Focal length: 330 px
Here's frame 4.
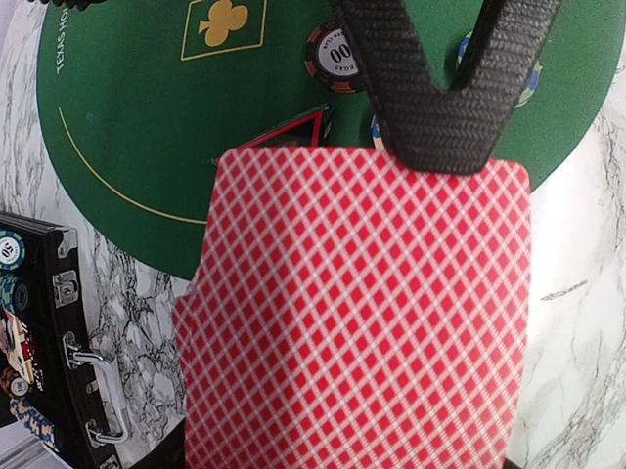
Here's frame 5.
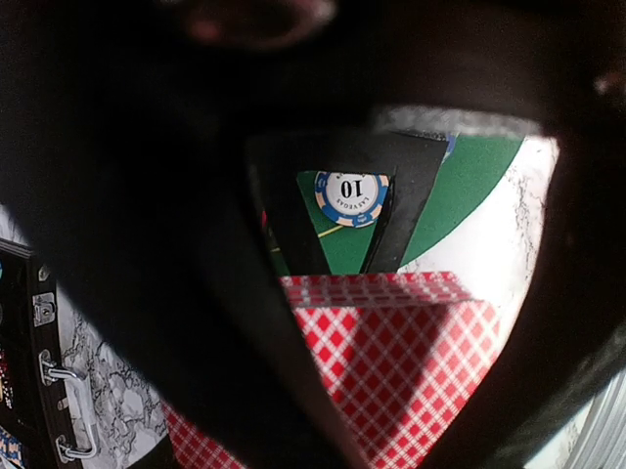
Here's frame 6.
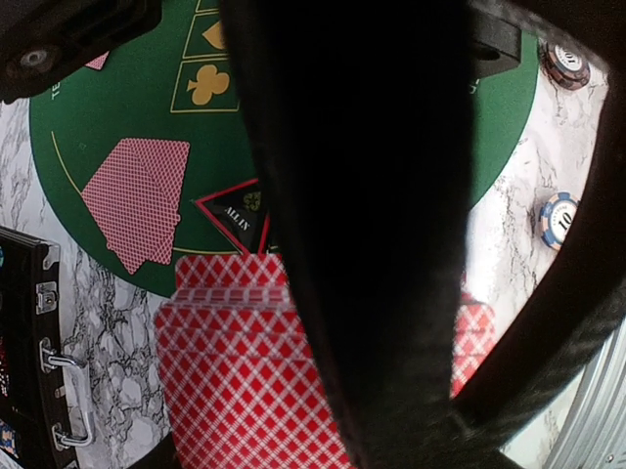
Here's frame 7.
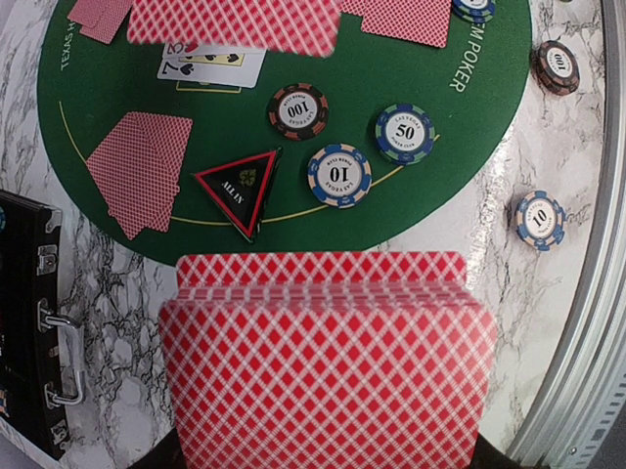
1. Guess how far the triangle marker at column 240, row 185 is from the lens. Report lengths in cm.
The range from the camera to the triangle marker at column 240, row 185 is 21.5 cm.
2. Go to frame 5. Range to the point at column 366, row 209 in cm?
Looking through the camera, the point at column 366, row 209 is about 17.5 cm away.
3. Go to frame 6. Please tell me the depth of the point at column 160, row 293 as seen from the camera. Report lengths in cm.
Seen from the camera, the point at column 160, row 293 lies at a depth of 22.0 cm.
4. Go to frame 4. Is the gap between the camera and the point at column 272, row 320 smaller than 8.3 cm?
yes
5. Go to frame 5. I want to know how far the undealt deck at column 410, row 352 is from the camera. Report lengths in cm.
The distance between the camera and the undealt deck at column 410, row 352 comes out to 4.9 cm.
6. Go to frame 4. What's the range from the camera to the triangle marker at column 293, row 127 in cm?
In camera coordinates, the triangle marker at column 293, row 127 has a depth of 14.7 cm.
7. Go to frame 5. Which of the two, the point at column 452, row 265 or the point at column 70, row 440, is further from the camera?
Checking the point at column 452, row 265 against the point at column 70, row 440, the farther from the camera turns out to be the point at column 70, row 440.
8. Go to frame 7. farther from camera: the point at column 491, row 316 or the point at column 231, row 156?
Of the point at column 491, row 316 and the point at column 231, row 156, the one farther from the camera is the point at column 231, row 156.
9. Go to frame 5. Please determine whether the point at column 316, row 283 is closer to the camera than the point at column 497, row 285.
yes
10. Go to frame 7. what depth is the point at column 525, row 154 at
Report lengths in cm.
From where the picture was taken, the point at column 525, row 154 is about 20.6 cm away.
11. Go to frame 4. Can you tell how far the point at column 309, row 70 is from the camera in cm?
The depth of the point at column 309, row 70 is 14.4 cm.
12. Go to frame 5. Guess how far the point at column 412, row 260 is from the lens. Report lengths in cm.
The z-distance from the camera to the point at column 412, row 260 is 18.6 cm.
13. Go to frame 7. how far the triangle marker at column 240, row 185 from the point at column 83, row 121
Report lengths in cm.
distance from the triangle marker at column 240, row 185 to the point at column 83, row 121 is roughly 17.6 cm
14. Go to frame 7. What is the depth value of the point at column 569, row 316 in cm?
The image puts the point at column 569, row 316 at a depth of 21.3 cm.
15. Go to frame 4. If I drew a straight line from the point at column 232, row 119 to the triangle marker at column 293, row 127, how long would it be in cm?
The triangle marker at column 293, row 127 lies at a distance from the point at column 232, row 119 of about 4.2 cm.
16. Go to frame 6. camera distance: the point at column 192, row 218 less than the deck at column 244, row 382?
no
